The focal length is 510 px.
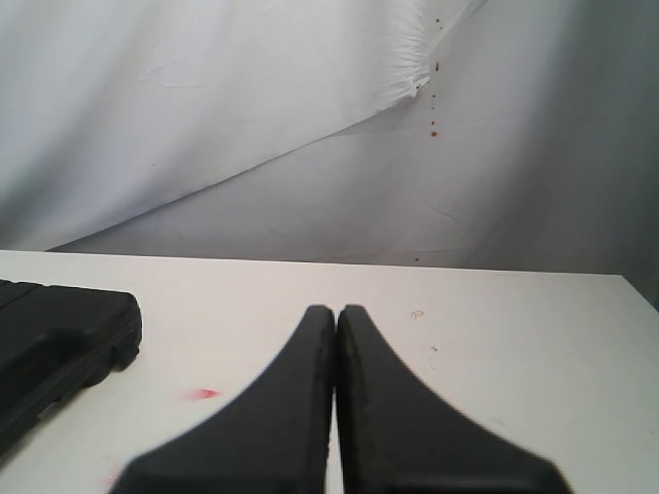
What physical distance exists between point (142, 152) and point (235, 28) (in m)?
0.29

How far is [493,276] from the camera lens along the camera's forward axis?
2.244ft

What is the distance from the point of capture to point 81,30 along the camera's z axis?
890mm

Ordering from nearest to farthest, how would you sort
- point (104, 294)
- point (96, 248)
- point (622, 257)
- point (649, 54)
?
point (104, 294) < point (649, 54) < point (622, 257) < point (96, 248)

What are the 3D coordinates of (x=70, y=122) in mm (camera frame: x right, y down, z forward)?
(-476, -191, 946)

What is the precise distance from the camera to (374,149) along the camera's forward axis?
93.9cm

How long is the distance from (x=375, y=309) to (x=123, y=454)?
306mm

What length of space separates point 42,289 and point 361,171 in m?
0.58

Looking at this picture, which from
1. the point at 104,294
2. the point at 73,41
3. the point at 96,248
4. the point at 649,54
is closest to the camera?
the point at 104,294

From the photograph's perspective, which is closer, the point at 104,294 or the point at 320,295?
the point at 104,294

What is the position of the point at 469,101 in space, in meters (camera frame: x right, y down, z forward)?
(0.247, -0.219, 0.895)

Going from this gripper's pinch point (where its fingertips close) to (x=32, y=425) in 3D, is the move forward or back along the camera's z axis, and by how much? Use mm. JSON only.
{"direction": "forward", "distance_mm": 275}

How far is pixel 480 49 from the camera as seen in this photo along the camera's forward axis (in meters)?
0.86

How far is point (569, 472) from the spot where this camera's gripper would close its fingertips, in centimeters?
34.9

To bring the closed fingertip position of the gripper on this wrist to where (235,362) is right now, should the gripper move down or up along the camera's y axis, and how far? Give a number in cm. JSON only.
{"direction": "down", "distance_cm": 10.1}

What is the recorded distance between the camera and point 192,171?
3.212 ft

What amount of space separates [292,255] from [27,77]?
1.908 ft

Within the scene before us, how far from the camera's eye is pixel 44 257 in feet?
2.42

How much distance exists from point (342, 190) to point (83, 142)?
1.634 ft

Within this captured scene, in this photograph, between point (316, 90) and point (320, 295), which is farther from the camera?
point (316, 90)

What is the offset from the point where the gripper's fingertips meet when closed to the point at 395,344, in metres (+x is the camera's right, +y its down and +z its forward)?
(0.069, 0.090, 0.411)

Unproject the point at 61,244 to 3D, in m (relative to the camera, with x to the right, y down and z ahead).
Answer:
(-0.549, 0.038, 1.053)

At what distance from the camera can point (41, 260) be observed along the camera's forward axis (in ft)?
2.38

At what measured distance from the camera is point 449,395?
0.46 metres

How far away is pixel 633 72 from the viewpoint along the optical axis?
855 millimetres

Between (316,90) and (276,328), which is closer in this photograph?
(276,328)

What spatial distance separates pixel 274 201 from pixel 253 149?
0.354 feet
